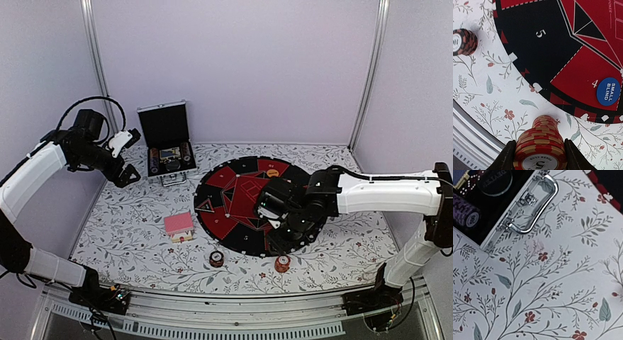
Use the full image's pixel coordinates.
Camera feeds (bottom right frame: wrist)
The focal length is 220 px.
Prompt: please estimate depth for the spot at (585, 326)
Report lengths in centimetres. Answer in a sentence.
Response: The distance between the lens and the spot at (585, 326) is 29.4cm.

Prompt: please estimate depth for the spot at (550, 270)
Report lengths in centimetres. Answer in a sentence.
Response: The distance between the lens and the spot at (550, 270) is 32.1cm.

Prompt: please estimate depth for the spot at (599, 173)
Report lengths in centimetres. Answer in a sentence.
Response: The distance between the lens and the spot at (599, 173) is 33.3cm.

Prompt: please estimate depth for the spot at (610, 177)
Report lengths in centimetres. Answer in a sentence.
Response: The distance between the lens and the spot at (610, 177) is 32.7cm.

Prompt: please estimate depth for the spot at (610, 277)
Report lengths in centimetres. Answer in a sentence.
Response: The distance between the lens and the spot at (610, 277) is 30.0cm.

